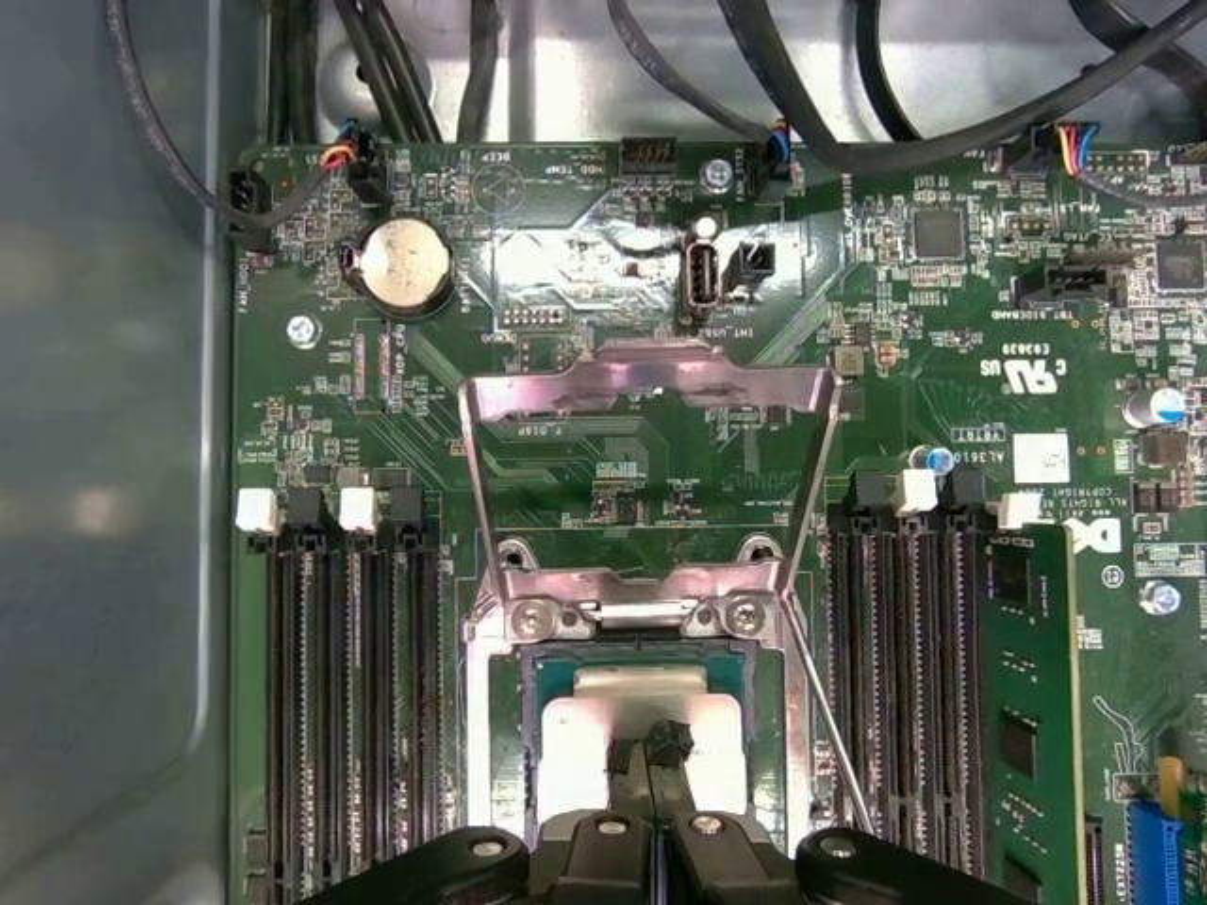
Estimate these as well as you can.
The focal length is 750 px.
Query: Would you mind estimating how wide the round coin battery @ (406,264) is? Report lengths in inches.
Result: 1.0 in
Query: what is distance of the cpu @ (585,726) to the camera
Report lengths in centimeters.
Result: 15.9 cm
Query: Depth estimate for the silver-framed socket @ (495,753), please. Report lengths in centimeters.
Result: 16.5 cm
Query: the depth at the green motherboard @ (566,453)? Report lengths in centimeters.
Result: 17.0 cm
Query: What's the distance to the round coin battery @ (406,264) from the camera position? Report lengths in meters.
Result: 0.165 m
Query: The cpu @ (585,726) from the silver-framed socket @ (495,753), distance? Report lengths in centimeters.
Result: 2.2 cm
